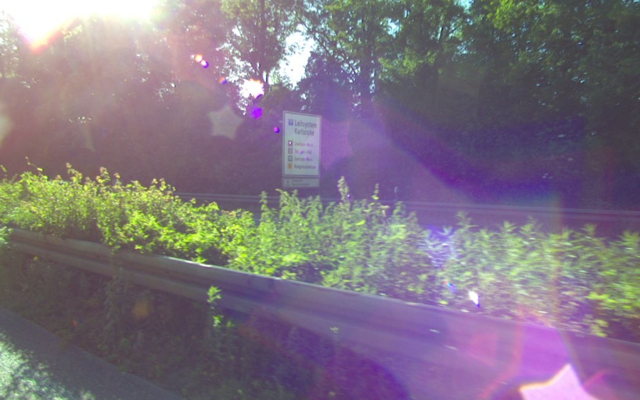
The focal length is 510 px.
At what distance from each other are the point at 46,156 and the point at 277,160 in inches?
1229

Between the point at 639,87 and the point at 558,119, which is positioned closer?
the point at 639,87

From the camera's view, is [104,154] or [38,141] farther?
[38,141]

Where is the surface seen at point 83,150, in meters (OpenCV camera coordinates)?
(-20.07, -4.06, 43.20)

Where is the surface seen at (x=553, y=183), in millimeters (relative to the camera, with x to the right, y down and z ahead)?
(8356, -596, 18189)

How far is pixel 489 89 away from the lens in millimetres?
20916

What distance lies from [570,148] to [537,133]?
4.10 feet

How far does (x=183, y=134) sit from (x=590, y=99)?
75.9 ft

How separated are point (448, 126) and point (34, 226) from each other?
1786 cm

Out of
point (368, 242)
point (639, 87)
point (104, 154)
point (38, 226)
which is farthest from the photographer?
point (104, 154)

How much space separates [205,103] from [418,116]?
15.4m

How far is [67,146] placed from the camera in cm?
4448

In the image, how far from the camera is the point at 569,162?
18121 mm

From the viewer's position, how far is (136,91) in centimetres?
4397

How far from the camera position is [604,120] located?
1714 cm

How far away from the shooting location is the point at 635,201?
56.2 feet

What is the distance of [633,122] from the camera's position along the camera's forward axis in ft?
53.7

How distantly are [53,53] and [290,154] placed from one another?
4395 cm

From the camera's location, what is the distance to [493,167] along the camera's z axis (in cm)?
2004

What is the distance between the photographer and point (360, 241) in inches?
542

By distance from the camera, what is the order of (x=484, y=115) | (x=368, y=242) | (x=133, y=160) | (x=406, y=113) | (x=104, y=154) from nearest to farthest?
(x=368, y=242) < (x=484, y=115) < (x=406, y=113) < (x=133, y=160) < (x=104, y=154)

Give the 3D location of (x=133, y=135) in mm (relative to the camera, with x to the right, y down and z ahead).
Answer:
(-14548, -4943, 39671)

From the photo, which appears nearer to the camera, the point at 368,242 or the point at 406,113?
the point at 368,242
